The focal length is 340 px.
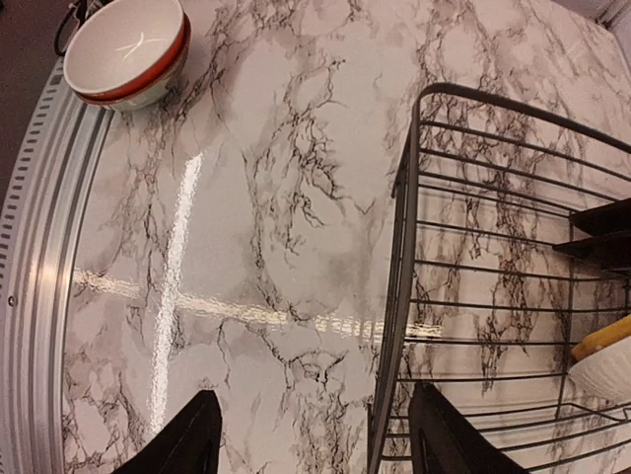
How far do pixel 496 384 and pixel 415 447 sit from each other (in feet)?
0.74

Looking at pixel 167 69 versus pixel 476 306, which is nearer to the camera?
pixel 167 69

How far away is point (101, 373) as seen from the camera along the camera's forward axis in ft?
0.81

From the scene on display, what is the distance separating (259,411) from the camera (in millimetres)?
245

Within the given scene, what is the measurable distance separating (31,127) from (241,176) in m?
0.28

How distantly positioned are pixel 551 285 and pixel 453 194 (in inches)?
5.41

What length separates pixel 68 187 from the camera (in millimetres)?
278

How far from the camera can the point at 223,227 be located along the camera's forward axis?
0.27m

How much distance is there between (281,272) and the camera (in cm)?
26.7

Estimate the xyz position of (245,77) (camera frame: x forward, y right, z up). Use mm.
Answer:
(302, -60, 152)

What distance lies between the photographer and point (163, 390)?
0.807 ft

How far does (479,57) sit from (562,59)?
153 mm

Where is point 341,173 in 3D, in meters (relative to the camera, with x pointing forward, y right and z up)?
(0.284, 0.029, 0.052)

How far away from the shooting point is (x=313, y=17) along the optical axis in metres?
0.32

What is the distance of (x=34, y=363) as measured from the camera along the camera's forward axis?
0.24 metres

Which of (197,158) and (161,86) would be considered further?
(197,158)

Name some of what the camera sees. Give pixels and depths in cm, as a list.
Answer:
- bowl (123, 50): 25.5 cm
